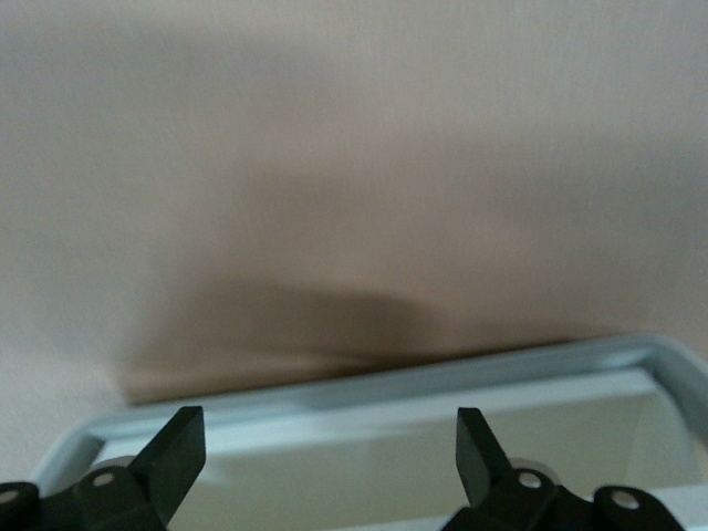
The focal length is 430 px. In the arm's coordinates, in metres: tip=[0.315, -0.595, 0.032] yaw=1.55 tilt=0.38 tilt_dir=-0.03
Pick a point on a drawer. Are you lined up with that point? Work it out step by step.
Drawer: pixel (388, 382)
Spot straight below the gripper: (335, 361)
Offset right in the image ≈ 0.024 m
Offset up in the image ≈ -0.004 m
Image right, in the arm's axes = (cos(yaw), sin(yaw)) = (cos(1.55), sin(1.55)) = (0.021, 1.000)
Image up, in the arm's axes = (-sin(yaw), cos(yaw)) = (-1.000, 0.021)
Move = offset right * image right + offset up * image up = 0.024 * (0.021, 1.000) + (-0.004) * (-1.000, 0.021) = (0.005, 0.024) m
Target = tip + move = (0.315, -0.595) + (0.005, 0.024) = (0.320, -0.571) m
Length of the move = sqrt(0.005^2 + 0.024^2) = 0.025 m
Lined up (within 0.02 m)? 0.025 >= 0.02, so no
